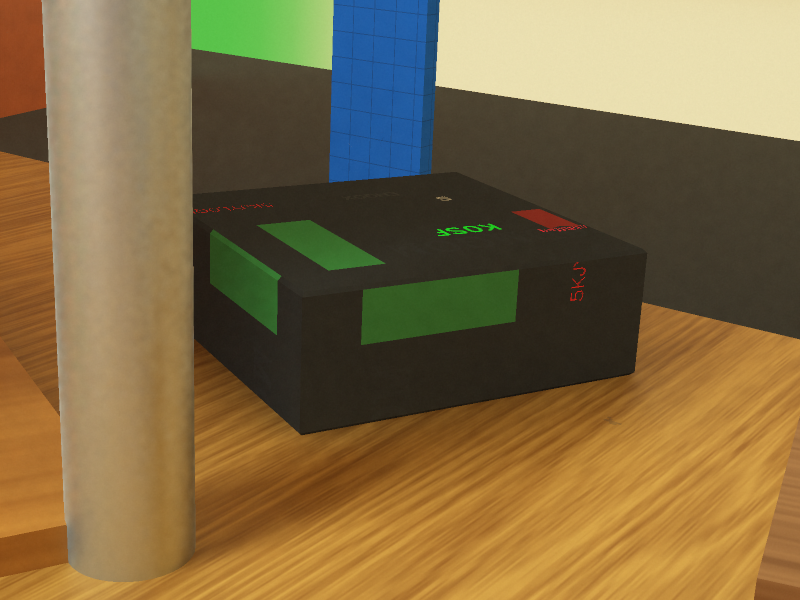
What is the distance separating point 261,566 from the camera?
200 mm

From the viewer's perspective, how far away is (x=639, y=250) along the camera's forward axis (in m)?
0.27

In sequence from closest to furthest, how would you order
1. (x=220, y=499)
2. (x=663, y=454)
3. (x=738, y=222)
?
(x=220, y=499)
(x=663, y=454)
(x=738, y=222)

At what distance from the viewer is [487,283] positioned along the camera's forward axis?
25.6cm

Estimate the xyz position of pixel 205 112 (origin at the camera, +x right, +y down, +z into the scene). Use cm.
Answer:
(-66.6, -64.2, 444.8)

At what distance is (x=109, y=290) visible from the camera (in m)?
0.18

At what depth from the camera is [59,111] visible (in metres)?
0.17

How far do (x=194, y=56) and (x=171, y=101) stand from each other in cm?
567.6

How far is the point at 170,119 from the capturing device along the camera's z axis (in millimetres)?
176

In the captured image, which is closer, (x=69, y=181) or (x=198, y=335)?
(x=69, y=181)

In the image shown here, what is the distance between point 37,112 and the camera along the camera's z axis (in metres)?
4.32

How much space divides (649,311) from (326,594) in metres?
0.16

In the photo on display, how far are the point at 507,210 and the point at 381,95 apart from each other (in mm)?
1741

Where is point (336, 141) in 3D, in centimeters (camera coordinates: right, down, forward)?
(-10.2, -25.5, 208.8)

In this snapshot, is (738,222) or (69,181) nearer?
(69,181)

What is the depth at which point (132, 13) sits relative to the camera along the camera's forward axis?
0.17 m

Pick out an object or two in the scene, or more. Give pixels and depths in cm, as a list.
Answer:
- box (407,296): 24.7 cm

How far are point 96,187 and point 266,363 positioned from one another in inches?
3.39
